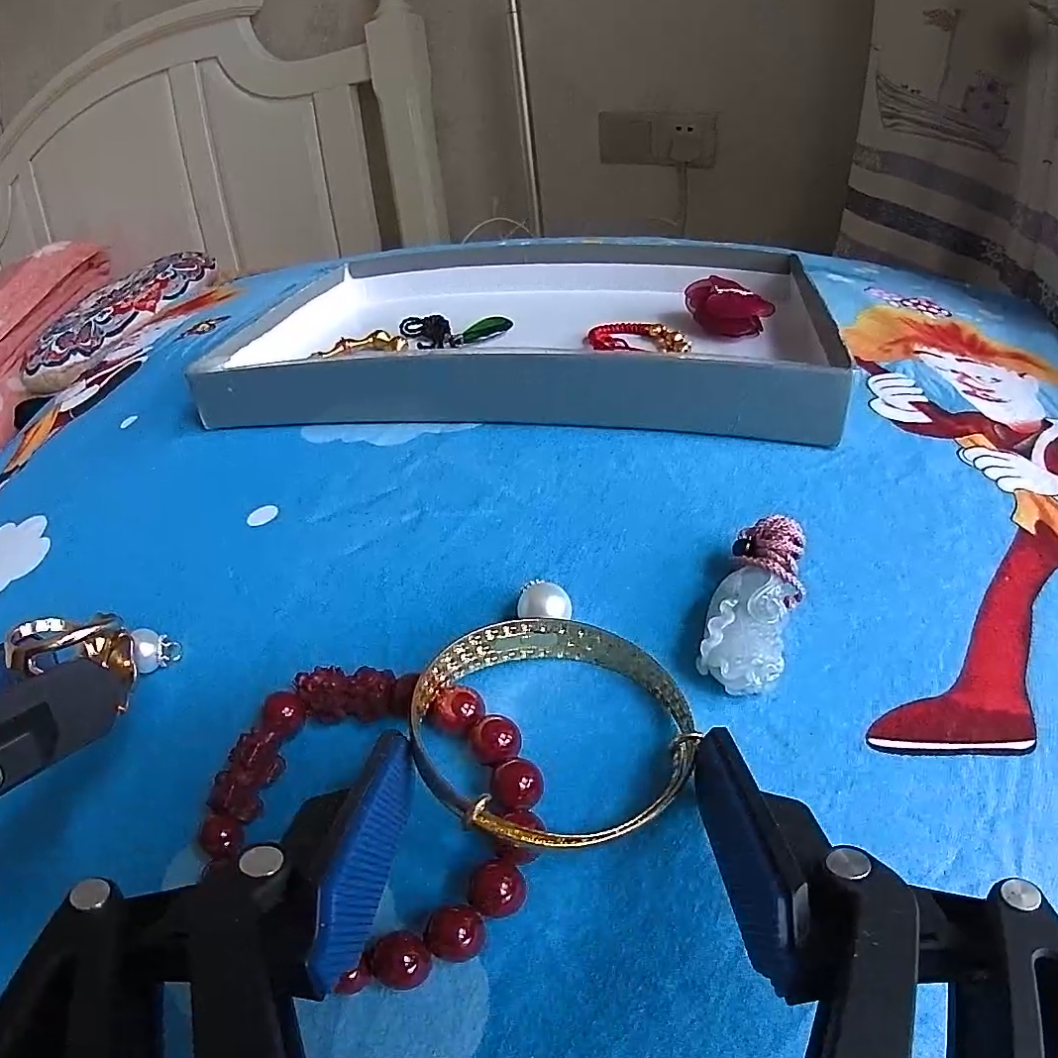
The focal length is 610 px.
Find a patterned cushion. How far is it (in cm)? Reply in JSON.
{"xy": [121, 321], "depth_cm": 64.6}
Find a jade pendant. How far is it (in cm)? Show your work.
Location: (754, 614)
Edge pixels: (712, 594), (789, 614)
Size in the image = sqrt((789 - 712)**2 + (614 - 594)**2) = 80 px
Actual size ~ 2.0 cm
Distance = focal length * actual size / size in the image = 610 * 2.0 / 80 = 15.2 cm
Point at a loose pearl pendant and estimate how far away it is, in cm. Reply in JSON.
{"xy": [151, 649], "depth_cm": 15.7}
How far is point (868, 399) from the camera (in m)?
0.239
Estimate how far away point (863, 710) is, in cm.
13.5
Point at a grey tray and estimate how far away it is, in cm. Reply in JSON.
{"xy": [521, 396], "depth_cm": 22.3}
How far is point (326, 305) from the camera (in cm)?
34.3
